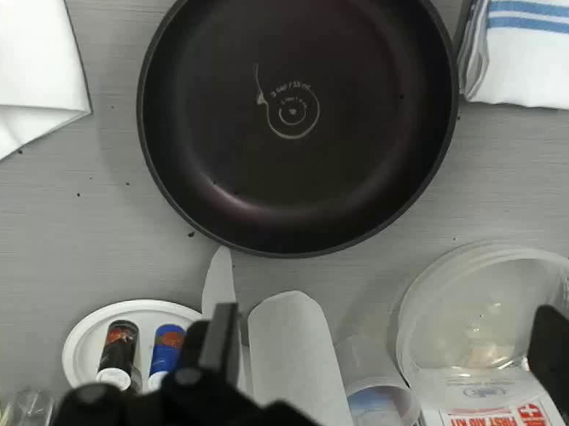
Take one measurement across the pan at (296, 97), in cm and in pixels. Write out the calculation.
True size ≈ 30.1 cm
Opposite edges: (138, 128), (453, 128)
Apparent size = 453 − 138 = 315 px
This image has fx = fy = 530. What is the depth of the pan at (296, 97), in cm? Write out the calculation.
Depth = focal length × true size / apparent size = 530 × 30.1 / 315 = 50.6 cm
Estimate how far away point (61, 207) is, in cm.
60.6
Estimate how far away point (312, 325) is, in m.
0.638
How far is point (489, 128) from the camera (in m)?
0.585
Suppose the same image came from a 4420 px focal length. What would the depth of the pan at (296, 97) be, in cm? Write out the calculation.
Depth = focal length × true size / apparent size = 4420 × 30.1 / 315 = 422.4 cm
